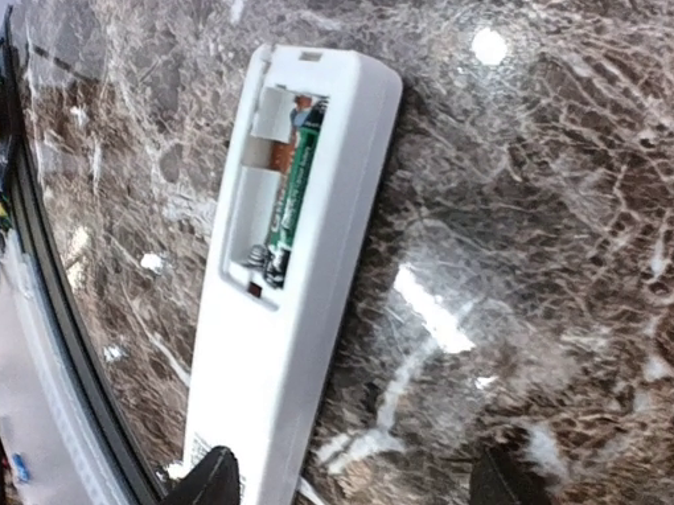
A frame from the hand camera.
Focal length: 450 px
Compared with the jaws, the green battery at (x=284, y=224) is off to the left.
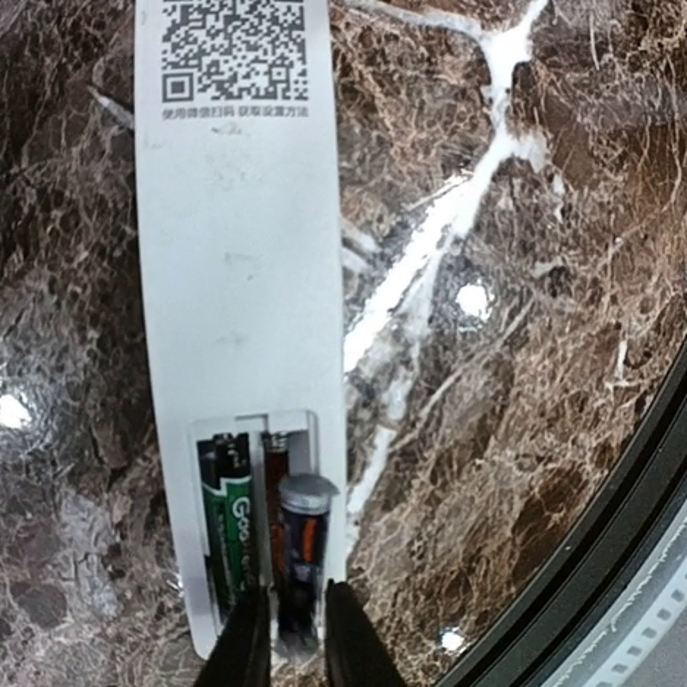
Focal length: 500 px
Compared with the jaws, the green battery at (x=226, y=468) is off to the left.
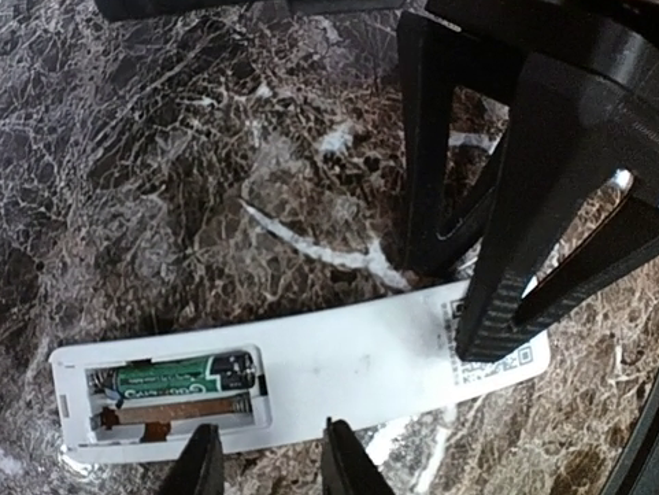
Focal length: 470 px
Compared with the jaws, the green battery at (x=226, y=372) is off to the left.
